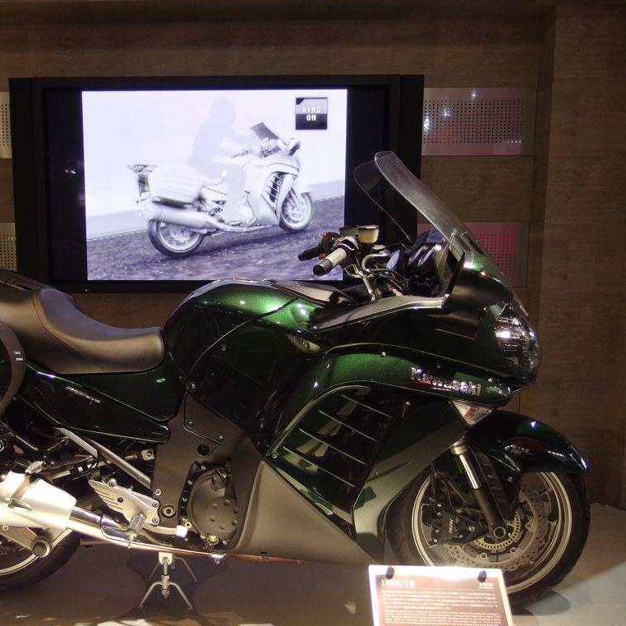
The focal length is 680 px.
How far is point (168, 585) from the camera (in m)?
2.099
